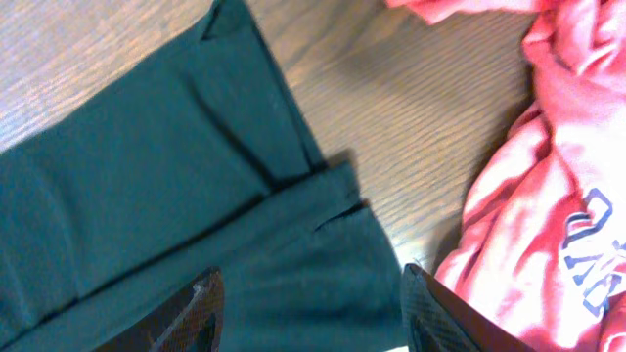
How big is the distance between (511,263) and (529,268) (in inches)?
1.01

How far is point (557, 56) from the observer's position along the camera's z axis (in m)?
0.204

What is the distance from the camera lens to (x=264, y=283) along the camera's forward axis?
0.264 metres

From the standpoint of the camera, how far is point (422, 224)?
0.240m

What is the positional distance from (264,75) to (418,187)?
15.0cm

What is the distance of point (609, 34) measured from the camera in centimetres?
18.1

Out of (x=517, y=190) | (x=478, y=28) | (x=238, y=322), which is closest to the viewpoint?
(x=517, y=190)

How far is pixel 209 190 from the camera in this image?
27.0 cm

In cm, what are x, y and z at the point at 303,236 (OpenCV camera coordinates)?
(-0.5, 5.0, 25.7)

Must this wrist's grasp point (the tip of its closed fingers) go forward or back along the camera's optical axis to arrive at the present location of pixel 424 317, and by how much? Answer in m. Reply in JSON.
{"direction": "back", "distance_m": 0.018}

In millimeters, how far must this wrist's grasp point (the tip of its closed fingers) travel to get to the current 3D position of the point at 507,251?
165

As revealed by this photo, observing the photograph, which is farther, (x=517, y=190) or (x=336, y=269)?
(x=336, y=269)

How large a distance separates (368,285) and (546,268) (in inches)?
4.74

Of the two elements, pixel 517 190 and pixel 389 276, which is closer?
pixel 517 190

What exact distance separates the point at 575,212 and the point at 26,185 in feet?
1.469

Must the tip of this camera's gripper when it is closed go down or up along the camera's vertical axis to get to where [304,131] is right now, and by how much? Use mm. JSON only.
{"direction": "up", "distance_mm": 69}

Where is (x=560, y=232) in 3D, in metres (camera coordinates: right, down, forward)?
(0.157, 0.036, 0.196)

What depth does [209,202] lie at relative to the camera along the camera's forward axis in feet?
0.887

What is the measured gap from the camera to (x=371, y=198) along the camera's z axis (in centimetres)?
24.6

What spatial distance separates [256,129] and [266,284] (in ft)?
0.421

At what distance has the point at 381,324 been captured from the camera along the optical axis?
24.8 centimetres

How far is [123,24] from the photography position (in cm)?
27.7

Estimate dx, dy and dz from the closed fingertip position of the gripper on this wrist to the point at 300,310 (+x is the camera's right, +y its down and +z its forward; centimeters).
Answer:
(-0.7, 7.6, 16.4)

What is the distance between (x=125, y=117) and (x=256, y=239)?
16.0cm

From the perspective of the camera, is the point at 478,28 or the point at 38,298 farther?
the point at 38,298

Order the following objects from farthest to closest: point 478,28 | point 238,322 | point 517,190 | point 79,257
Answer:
point 79,257, point 238,322, point 478,28, point 517,190

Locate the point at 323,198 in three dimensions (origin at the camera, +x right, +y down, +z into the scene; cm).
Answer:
(1.0, 1.9, 25.2)
